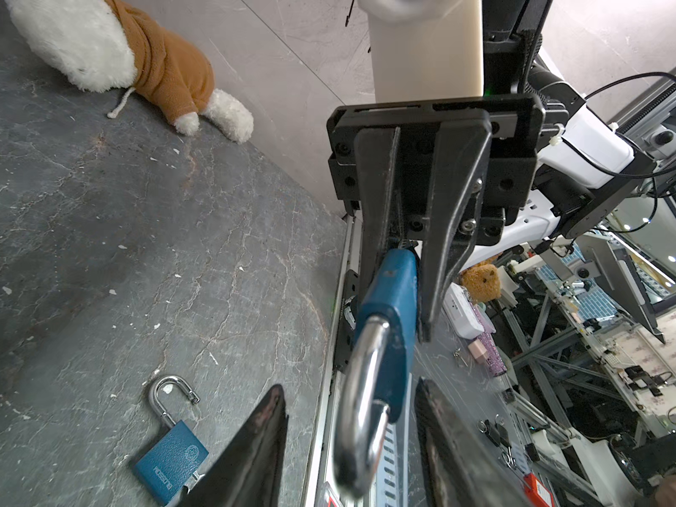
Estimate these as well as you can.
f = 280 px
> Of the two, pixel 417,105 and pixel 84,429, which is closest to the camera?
pixel 417,105
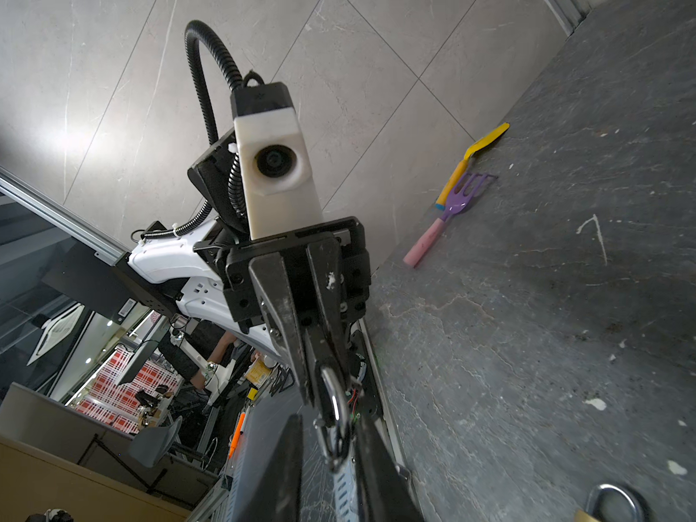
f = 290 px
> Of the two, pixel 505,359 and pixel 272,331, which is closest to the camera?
pixel 272,331
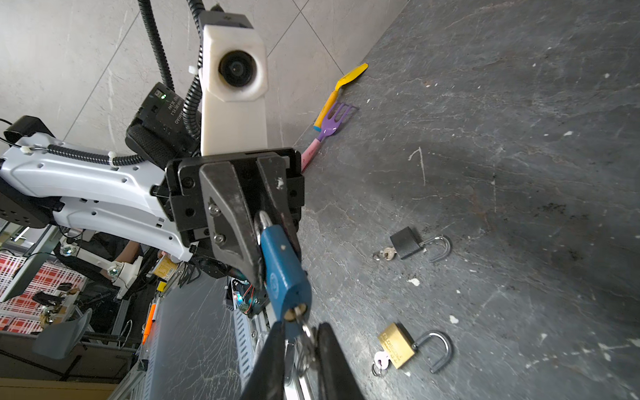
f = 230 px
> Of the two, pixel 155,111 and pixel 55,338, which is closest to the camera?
pixel 155,111
